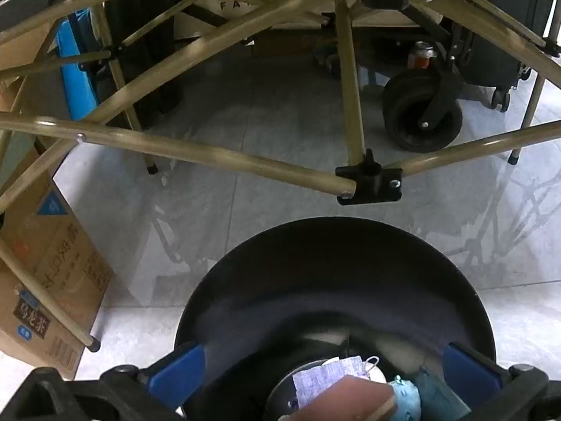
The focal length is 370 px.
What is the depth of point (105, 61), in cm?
51.8
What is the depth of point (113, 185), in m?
0.751
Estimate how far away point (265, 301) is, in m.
0.331
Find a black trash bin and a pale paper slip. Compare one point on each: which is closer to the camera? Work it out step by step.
Black trash bin: pixel (335, 269), depth: about 33.3 cm
Pale paper slip: pixel (328, 379), depth: about 42.5 cm
Comparison: 33.3 < 42.5
Answer: black trash bin
